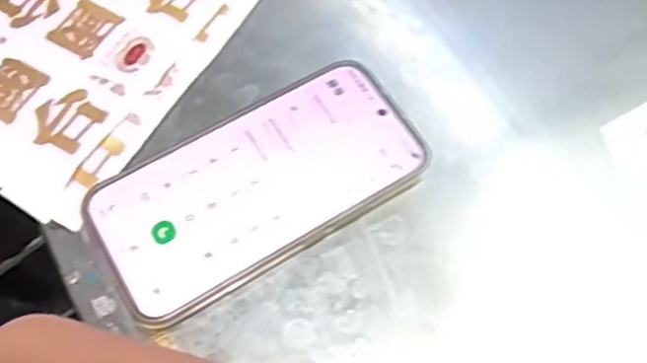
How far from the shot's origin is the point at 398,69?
1.180ft

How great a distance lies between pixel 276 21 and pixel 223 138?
3.49 inches

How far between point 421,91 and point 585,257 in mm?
117

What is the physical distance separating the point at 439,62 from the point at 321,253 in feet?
0.420

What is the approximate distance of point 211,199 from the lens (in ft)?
1.033

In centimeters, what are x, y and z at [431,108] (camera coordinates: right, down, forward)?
(5.7, -3.9, 34.9)

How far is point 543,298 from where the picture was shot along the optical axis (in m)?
0.311

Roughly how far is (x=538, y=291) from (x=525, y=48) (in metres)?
0.139

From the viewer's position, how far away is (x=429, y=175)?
0.334 metres

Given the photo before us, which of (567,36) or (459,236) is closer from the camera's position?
(459,236)

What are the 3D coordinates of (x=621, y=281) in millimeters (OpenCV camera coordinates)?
(142, 48, 315)

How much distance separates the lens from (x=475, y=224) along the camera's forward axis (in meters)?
0.326

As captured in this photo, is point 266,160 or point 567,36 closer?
point 266,160

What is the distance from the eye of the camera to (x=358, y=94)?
0.340 m

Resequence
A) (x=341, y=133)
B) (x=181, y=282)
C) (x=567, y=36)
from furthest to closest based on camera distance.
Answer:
(x=567, y=36), (x=341, y=133), (x=181, y=282)

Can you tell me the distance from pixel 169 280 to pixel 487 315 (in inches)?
5.75

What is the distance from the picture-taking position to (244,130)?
13.00 inches

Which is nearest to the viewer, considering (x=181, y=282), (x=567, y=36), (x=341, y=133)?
(x=181, y=282)

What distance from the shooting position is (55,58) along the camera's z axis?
348mm

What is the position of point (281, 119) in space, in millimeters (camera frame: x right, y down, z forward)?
(-21, -31, 333)

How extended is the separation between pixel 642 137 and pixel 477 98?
0.087 metres

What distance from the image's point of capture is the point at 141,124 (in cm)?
34.1
